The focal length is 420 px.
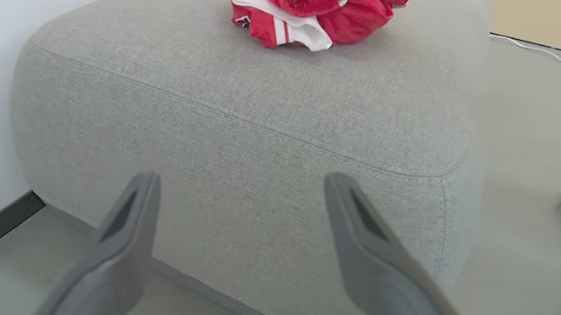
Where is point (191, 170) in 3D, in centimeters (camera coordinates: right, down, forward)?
(-8.4, 1.2, 39.5)

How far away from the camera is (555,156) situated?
1048 millimetres

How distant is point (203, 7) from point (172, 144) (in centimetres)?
19.9

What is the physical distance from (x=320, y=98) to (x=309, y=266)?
6.00 inches

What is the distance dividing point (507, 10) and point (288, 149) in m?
1.659

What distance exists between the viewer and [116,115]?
411mm

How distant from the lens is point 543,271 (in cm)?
74.4

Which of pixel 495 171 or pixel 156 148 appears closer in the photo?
pixel 156 148

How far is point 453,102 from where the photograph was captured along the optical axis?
1.420 ft

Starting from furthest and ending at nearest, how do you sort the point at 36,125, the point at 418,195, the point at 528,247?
1. the point at 528,247
2. the point at 36,125
3. the point at 418,195

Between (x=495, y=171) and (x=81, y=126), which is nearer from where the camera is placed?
(x=81, y=126)

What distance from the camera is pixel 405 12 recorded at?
0.586 metres

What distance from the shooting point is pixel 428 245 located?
36.2 cm

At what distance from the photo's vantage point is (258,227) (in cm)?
39.1

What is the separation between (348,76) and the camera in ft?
1.338

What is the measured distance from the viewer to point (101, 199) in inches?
18.64

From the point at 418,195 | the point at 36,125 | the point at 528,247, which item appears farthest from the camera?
the point at 528,247

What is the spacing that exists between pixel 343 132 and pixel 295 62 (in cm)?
9.9

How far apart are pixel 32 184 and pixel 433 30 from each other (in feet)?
1.882

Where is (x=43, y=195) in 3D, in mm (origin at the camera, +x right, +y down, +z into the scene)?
(-317, 52, 540)

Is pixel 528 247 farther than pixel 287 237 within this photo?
Yes

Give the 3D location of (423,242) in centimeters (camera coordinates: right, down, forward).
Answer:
(11.8, 7.0, 36.0)

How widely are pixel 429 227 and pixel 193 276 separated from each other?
267mm
